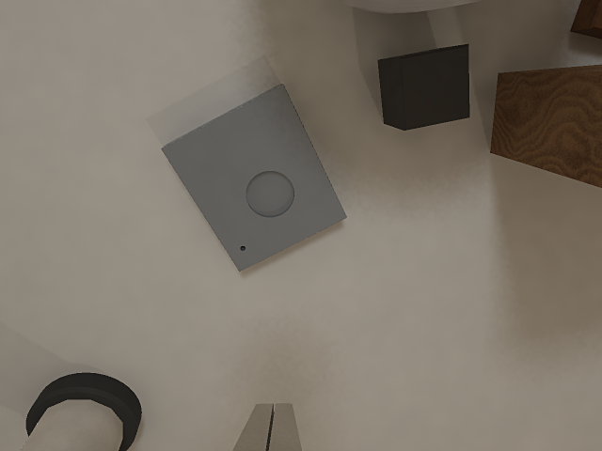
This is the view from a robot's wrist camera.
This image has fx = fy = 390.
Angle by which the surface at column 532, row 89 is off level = 90 deg
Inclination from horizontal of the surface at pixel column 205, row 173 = 0 deg
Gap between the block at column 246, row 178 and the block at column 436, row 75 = 0.056 metres
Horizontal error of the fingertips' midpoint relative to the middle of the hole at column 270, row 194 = 0.009 metres
